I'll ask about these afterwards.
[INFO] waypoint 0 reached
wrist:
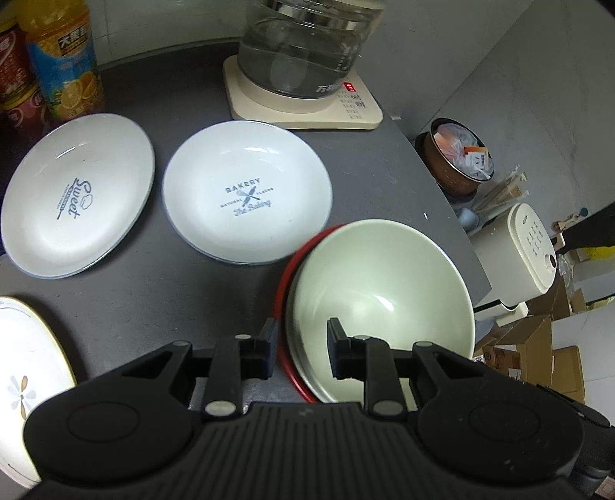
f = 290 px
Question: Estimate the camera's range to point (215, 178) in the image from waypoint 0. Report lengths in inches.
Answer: 11.2 inches

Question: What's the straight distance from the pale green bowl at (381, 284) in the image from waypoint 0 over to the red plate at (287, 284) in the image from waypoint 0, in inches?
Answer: 3.5 inches

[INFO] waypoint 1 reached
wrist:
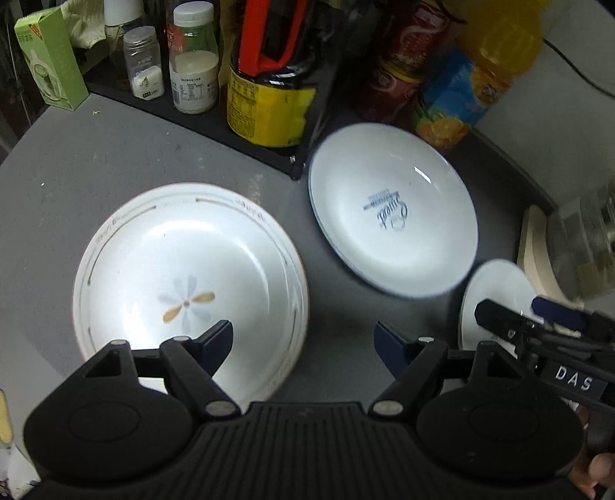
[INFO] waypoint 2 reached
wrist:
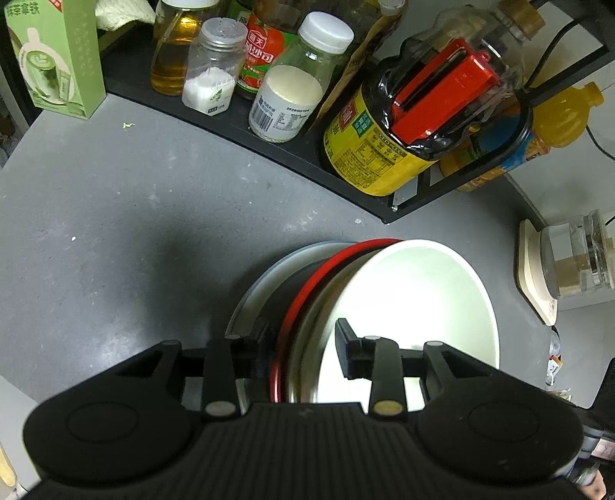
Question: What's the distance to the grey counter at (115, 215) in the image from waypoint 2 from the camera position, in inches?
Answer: 7.7 inches

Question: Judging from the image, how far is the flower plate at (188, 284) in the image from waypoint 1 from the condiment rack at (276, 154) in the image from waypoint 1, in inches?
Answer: 5.8 inches

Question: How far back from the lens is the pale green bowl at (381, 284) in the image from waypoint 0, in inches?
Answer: 9.3 inches

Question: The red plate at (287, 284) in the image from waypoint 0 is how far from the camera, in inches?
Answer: 7.6 inches

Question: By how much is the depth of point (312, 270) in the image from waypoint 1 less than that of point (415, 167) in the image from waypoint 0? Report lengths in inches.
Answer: 5.3 inches

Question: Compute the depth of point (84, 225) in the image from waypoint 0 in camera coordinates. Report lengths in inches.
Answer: 9.0 inches

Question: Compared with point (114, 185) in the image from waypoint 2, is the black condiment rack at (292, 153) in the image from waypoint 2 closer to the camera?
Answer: no

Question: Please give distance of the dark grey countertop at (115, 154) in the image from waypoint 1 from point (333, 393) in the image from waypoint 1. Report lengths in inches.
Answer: 13.2 inches

